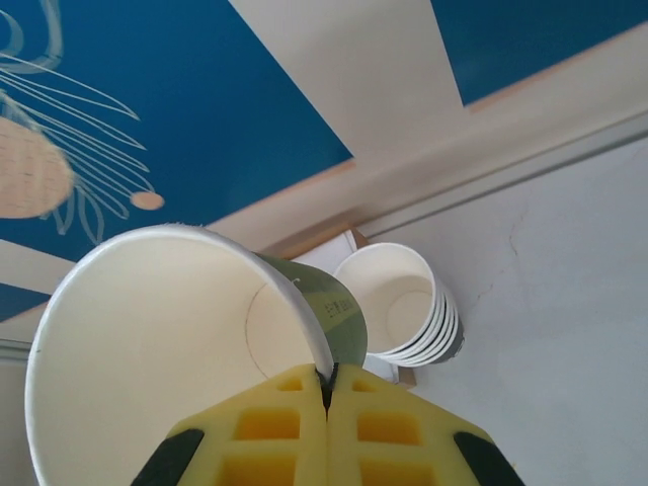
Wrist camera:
Q1. Depth check: is the cup at [152, 344] in front of the point at [517, 304] from the camera's point of view?
A1. Yes

Q2. Answer this for the image: the point at [223, 320] closer to the camera than the point at [523, 465]?
A2. Yes

Q3. In this picture, how far from the camera is the point at [267, 147]?
A3. 41.3 cm

Q4. Which has more distance from the camera: the point at [247, 191] or the point at [135, 317]?
A4. The point at [247, 191]

